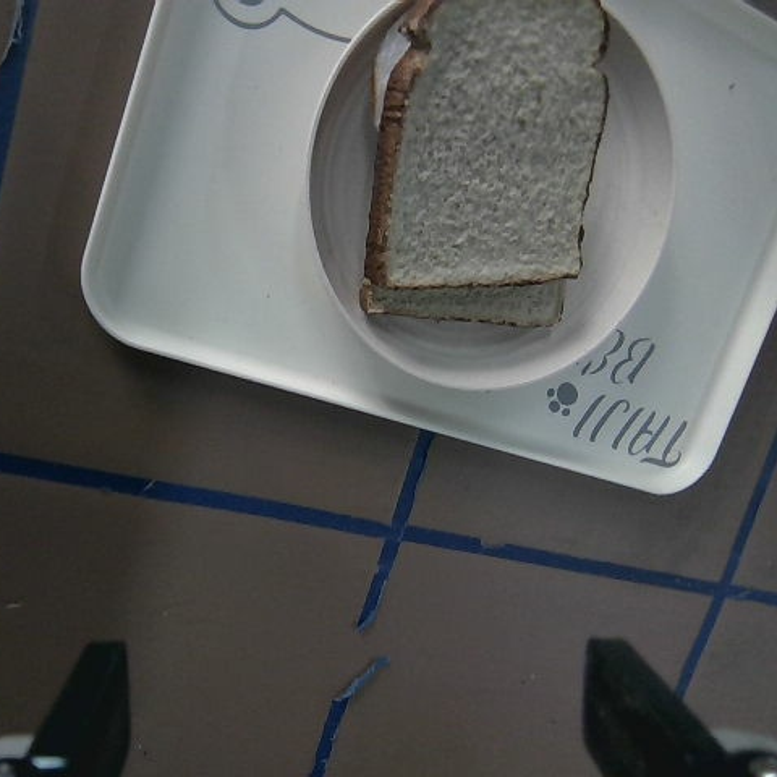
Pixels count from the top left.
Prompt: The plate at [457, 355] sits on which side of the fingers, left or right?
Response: Right.

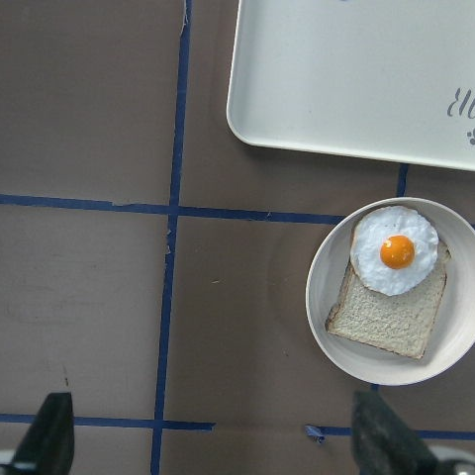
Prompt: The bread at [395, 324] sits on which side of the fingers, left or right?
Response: Right.

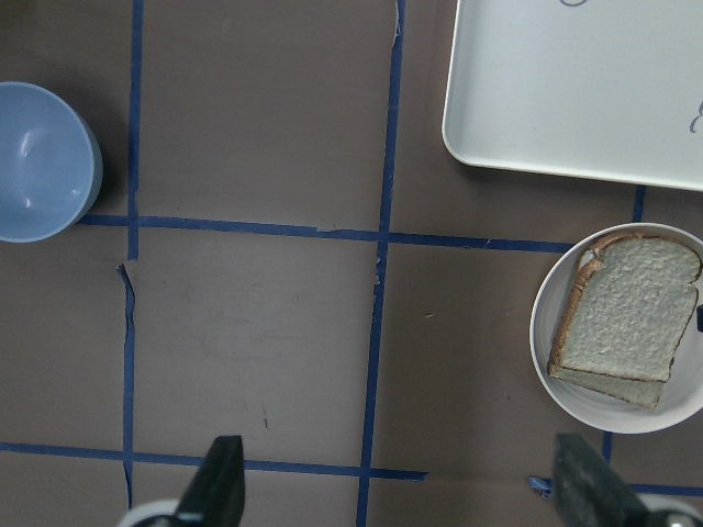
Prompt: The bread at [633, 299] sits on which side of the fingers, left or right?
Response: Right.

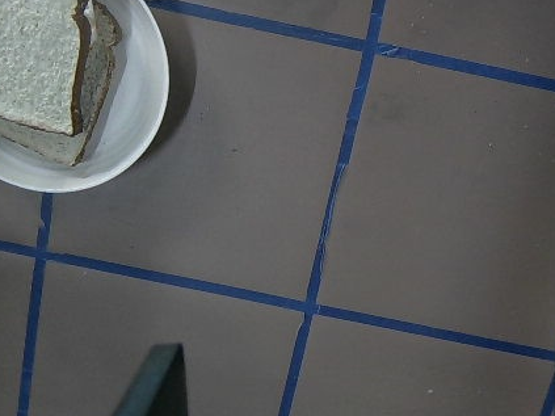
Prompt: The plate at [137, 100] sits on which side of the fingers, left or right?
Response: Left.

